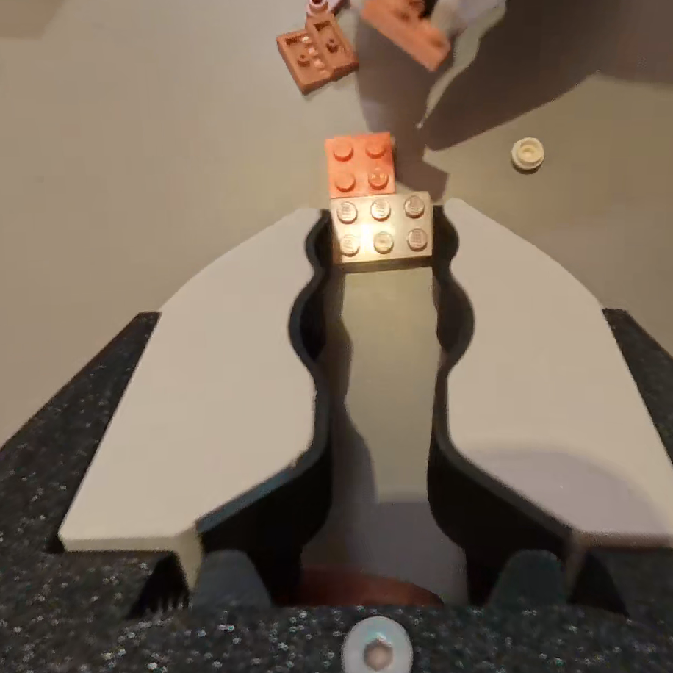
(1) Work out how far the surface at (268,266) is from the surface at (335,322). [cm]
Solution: Close to 4.4 centimetres.
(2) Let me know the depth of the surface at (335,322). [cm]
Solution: Maybe 14.6 centimetres.
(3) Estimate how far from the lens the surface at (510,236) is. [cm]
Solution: Close to 10.9 centimetres.
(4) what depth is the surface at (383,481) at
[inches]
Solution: It's 5.6 inches away.
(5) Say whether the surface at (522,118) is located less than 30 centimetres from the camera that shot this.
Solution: Yes.
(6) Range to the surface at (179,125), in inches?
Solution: The camera is 6.1 inches from the surface at (179,125).
